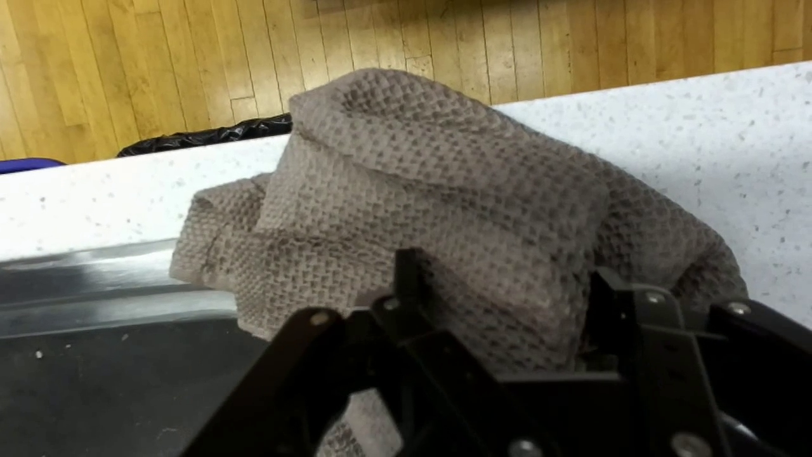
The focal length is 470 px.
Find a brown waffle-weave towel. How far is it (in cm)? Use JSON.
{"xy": [380, 203], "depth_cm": 15.7}
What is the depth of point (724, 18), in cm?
94.1
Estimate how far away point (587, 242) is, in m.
0.135
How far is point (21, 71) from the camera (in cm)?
109.4
